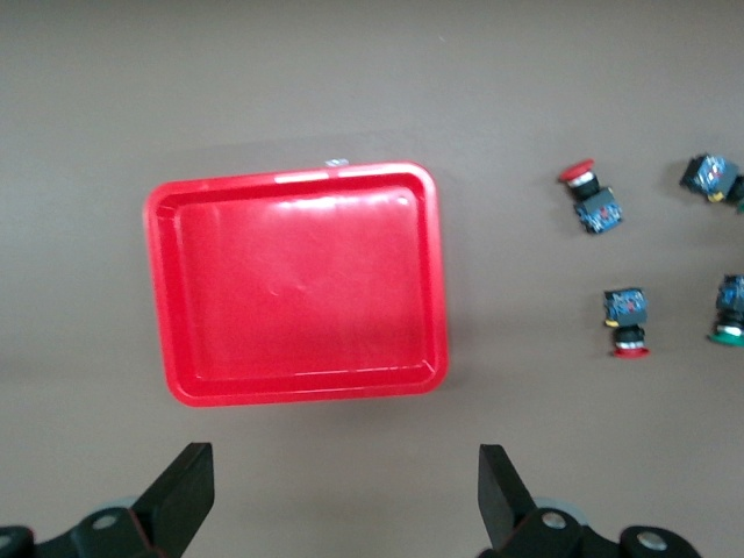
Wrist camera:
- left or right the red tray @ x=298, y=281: Left.
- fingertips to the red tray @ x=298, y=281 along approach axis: 37.5 cm.
